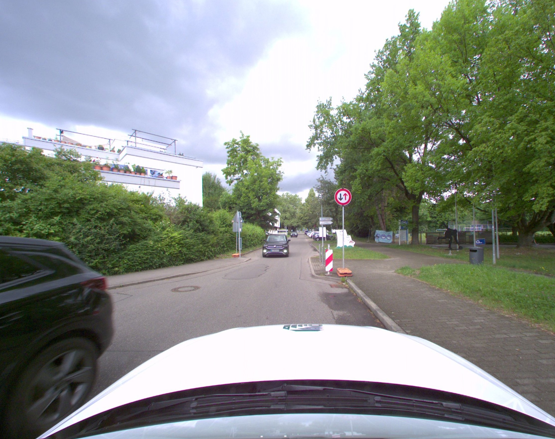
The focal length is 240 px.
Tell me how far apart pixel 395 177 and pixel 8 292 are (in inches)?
1043

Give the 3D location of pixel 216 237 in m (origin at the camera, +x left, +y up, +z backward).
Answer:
(3.72, -1.15, -15.52)

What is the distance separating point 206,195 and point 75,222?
27.1 metres

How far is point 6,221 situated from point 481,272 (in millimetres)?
13475

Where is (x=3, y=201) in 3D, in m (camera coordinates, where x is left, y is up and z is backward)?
(8.42, 0.51, -8.37)

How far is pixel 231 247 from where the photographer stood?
17.8 meters

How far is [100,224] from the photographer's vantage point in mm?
8986

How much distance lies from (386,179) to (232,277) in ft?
72.0

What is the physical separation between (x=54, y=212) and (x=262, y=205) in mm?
23129

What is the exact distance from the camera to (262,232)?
28.5 m

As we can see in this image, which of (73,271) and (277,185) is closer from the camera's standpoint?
(73,271)

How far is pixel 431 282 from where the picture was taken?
584 centimetres

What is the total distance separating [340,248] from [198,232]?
12502mm

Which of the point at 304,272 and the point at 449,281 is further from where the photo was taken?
the point at 304,272

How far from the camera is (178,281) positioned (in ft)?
26.9

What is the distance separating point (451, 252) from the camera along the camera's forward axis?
57.5 feet

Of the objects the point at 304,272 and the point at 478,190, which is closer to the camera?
the point at 304,272

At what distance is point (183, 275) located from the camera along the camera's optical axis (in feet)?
30.7

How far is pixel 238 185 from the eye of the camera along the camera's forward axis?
33094 millimetres

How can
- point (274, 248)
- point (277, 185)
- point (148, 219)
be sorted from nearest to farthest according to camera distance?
point (148, 219), point (274, 248), point (277, 185)

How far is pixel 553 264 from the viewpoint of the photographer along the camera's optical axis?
10.7 m

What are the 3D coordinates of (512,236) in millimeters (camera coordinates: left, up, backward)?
(-28714, -2046, -26851)

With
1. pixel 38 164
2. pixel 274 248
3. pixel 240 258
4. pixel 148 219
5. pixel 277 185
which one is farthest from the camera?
pixel 277 185
